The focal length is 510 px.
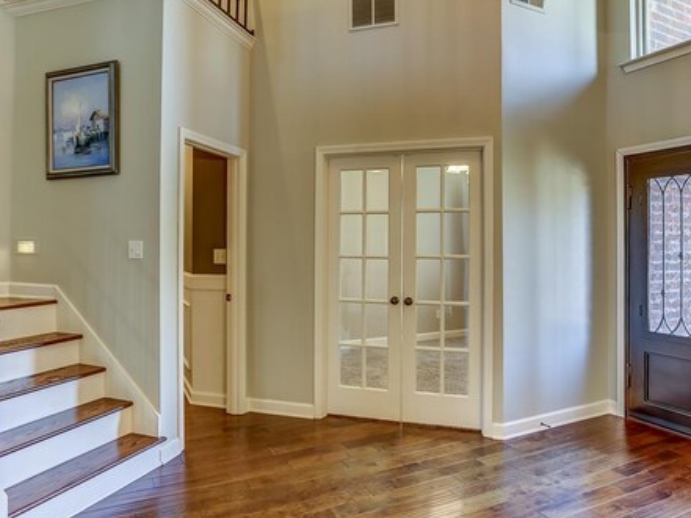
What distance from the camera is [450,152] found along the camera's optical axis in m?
3.60

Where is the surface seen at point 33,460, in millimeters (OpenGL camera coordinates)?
(-1501, -973, -2551)

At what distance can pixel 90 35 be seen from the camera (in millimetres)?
3304

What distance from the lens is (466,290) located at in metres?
3.61

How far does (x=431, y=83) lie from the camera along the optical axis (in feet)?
11.8

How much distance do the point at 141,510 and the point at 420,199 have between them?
251 centimetres

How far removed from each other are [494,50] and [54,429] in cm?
348

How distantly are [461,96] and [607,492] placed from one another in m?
2.58

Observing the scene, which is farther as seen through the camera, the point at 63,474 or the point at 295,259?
the point at 295,259

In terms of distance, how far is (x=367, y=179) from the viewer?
3781mm

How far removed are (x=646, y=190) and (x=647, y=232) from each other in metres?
0.31

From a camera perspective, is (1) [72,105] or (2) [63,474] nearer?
(2) [63,474]

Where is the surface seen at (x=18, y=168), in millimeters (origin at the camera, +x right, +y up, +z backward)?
(-2222, 621, -3560)

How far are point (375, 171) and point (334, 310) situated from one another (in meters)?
1.08

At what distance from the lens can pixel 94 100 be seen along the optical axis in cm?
327

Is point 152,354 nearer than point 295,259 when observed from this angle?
Yes

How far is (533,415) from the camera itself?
11.9ft

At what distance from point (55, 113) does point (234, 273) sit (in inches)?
62.4

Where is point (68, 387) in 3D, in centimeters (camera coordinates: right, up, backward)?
(-156, -72, -297)

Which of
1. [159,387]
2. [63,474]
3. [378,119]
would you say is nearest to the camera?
[63,474]

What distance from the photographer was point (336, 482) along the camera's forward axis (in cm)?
282

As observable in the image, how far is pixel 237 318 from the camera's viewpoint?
3954mm

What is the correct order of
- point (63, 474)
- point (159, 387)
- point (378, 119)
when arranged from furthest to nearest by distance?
1. point (378, 119)
2. point (159, 387)
3. point (63, 474)
